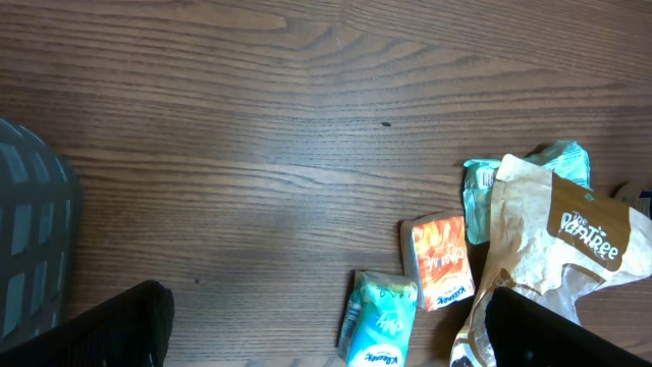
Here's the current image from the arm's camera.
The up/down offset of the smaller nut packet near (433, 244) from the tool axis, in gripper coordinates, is 9.5 cm down.
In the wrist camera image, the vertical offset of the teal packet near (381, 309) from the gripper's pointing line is 12.9 cm down.
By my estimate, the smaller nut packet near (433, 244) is 27.7 cm from the camera.
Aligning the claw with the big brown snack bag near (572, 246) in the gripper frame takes 19.2 cm right and 8.4 cm down.
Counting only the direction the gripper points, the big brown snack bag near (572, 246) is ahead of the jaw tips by 13.9 cm.
